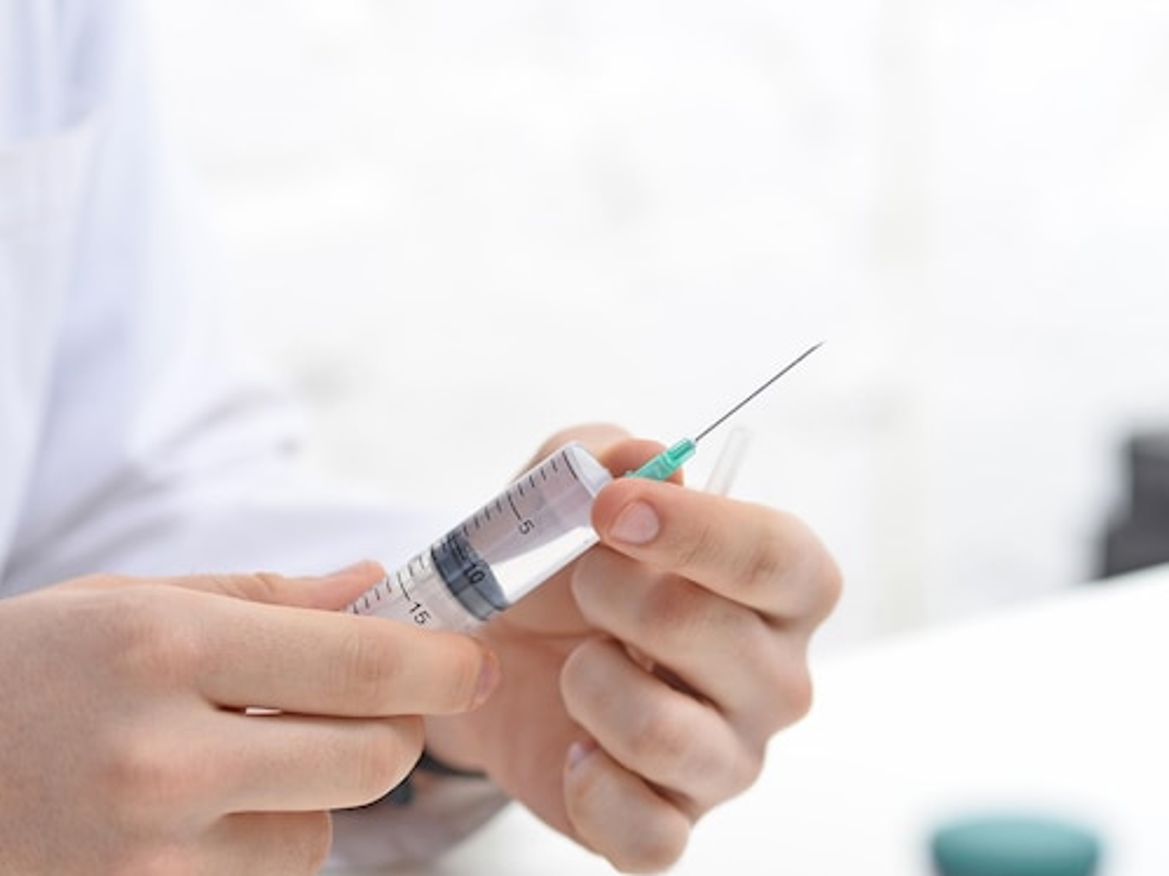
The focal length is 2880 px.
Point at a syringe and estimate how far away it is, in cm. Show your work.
Location: (516, 537)
Endpoints: (352, 612), (816, 345)
Apparent span = √((816 - 352)² + (612 - 345)²) = 535 px
Actual span ≈ 12.7 cm
Distance = focal length · actual span / apparent span = 2880 · 12.7 / 535 = 68.4 cm
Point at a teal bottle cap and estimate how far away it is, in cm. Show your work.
Location: (1015, 863)
Endpoints: (933, 858), (1099, 863)
Apparent span = √((1099 - 933)² + (863 - 858)²) = 166 px
Actual span ≈ 3.4 cm
Distance = focal length · actual span / apparent span = 2880 · 3.4 / 166 = 59.0 cm
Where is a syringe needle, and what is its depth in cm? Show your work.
Location: (692, 443)
Endpoints: (638, 476), (821, 345)
Apparent span = √((821 - 638)² + (476 - 345)²) = 225 px
Actual span ≈ 5.5 cm
Distance = focal length · actual span / apparent span = 2880 · 5.5 / 225 = 70.4 cm
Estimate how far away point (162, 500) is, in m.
0.949
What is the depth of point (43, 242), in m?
0.916
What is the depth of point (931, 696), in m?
0.916
